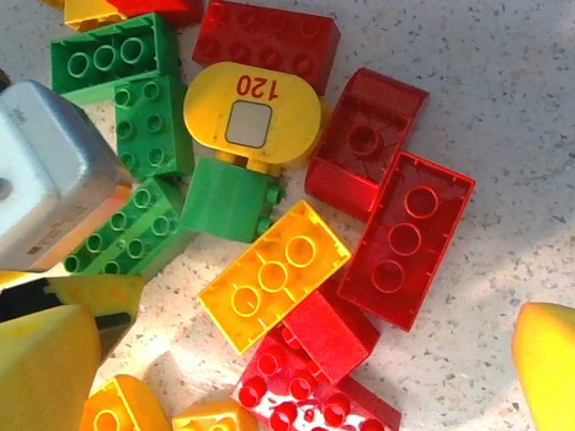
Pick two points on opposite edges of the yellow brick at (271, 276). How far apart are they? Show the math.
Real size ≈ 6.4 cm
Edges: (216, 326), (328, 227)
Size in the image = √((328 - 216)² + (326 - 227)²) = 149 px
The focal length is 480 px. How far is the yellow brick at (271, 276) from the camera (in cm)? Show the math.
Depth = focal length × real size / size in the image = 480 × 6.4 / 149 = 20.6 cm
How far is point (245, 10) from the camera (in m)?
0.224
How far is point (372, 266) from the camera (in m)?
0.196
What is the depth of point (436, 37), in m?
0.219
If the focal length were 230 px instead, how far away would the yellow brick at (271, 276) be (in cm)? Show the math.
Depth = focal length × real size / size in the image = 230 × 6.4 / 149 = 9.9 cm
